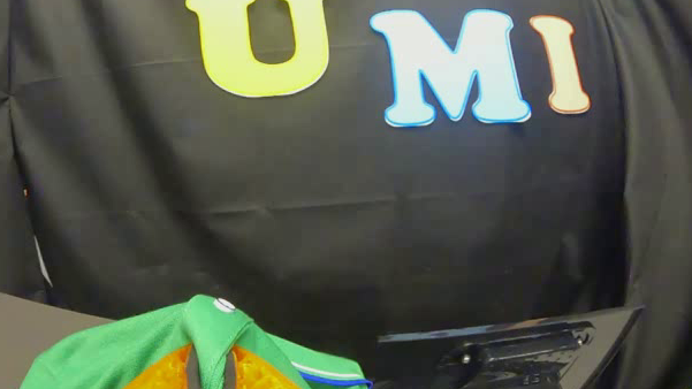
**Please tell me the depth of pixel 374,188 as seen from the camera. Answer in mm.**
871 millimeters

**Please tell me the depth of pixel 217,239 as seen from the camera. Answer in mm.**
857 millimeters

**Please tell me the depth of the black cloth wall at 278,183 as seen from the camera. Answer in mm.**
846 millimeters

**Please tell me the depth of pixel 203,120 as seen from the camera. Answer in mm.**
785 millimeters

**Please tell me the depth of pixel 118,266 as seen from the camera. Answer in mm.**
796 millimeters

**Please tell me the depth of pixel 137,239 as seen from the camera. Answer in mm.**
806 millimeters

